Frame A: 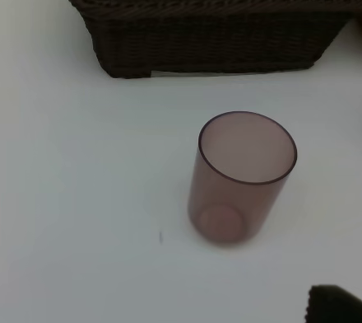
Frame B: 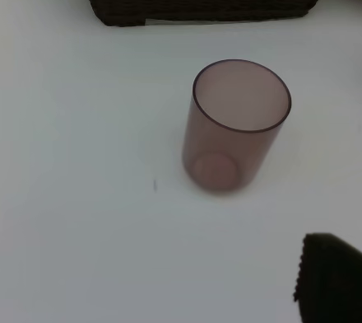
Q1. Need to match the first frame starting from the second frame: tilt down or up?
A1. up

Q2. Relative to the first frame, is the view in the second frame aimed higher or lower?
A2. lower

